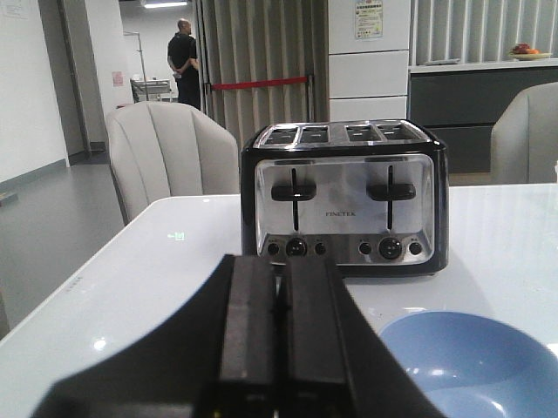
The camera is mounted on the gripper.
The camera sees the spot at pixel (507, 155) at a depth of 61.8 inches.
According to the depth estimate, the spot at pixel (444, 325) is 14.7 inches from the camera.
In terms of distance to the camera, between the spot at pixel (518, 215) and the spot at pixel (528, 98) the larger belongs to the spot at pixel (528, 98).
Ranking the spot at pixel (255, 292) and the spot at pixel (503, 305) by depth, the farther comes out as the spot at pixel (503, 305).
